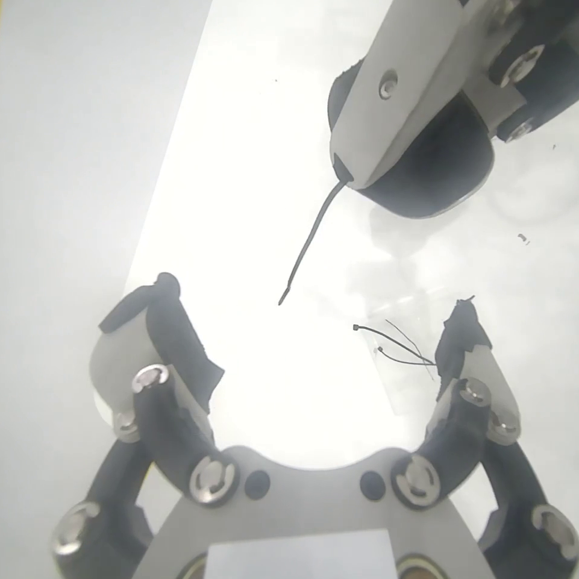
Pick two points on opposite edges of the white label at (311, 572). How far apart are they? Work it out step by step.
Physical span ≈ 3.3 cm
Edge pixels: (205, 572), (396, 572)
Span in pixels = 396 − 205 = 191 px
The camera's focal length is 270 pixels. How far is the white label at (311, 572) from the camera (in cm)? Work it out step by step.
Distance = focal length × physical span ÷ span in pixels = 270 × 3.3 ÷ 191 = 4.7 cm
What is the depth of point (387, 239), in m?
0.273
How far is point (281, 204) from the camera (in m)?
0.298
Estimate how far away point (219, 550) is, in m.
0.050
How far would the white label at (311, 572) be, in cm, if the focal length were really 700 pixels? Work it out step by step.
Distance = focal length × physical span ÷ span in pixels = 700 × 3.3 ÷ 191 = 12.1 cm
